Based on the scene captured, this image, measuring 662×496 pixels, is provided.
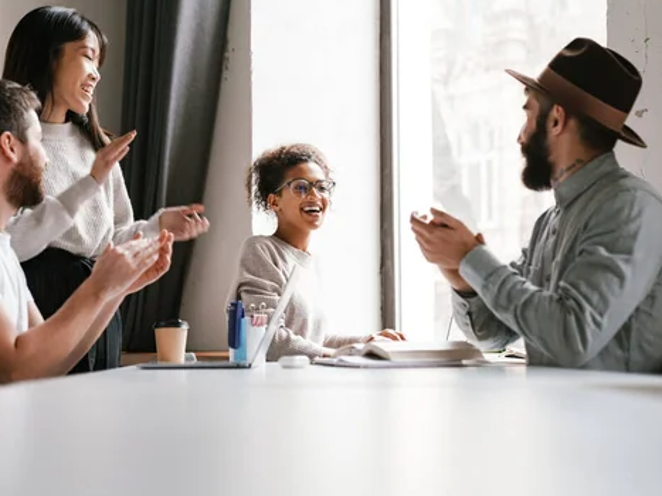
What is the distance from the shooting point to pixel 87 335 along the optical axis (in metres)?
2.37

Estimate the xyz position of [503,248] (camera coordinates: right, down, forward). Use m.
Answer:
(0.63, 0.00, 3.72)

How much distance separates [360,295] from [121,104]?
1343mm

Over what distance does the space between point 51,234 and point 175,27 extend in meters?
1.72

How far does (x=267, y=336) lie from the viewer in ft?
6.87

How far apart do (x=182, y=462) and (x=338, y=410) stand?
41cm

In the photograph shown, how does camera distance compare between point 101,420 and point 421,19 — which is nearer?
point 101,420

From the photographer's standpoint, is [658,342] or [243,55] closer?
[658,342]

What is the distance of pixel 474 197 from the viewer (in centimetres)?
389

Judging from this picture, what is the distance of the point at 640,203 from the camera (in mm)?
1900

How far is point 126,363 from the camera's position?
360 cm

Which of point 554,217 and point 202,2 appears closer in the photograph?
point 554,217

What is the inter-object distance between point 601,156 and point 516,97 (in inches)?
66.0

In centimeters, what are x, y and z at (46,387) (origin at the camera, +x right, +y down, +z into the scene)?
(-36, 18, 127)

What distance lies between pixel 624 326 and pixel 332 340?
1.39 metres

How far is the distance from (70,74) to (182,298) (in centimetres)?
167

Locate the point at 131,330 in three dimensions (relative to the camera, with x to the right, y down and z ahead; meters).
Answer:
(-0.80, 0.33, 4.02)

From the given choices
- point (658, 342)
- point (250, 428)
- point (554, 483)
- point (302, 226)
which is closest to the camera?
point (554, 483)

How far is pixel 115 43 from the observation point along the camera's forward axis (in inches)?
173

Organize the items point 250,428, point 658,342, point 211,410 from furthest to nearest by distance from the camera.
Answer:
1. point 658,342
2. point 211,410
3. point 250,428

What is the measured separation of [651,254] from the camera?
1.90 metres

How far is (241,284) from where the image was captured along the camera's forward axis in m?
3.01

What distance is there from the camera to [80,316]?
206 centimetres
